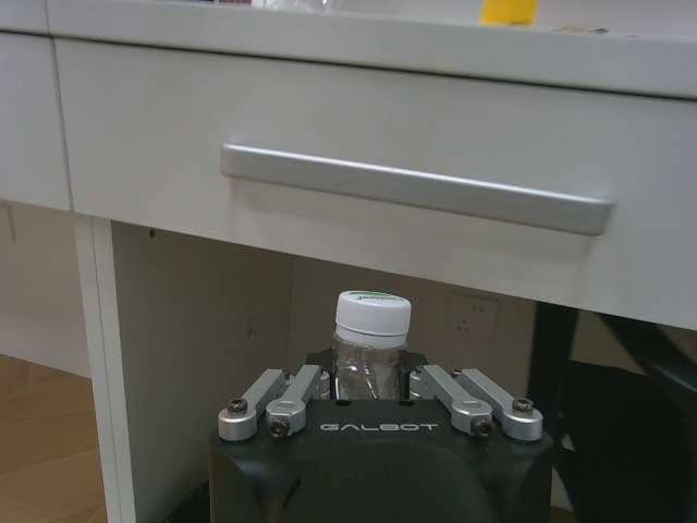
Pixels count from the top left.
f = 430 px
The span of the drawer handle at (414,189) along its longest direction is twenty-two centimetres.
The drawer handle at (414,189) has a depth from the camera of twenty-four centimetres.
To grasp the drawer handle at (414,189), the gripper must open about two centimetres.
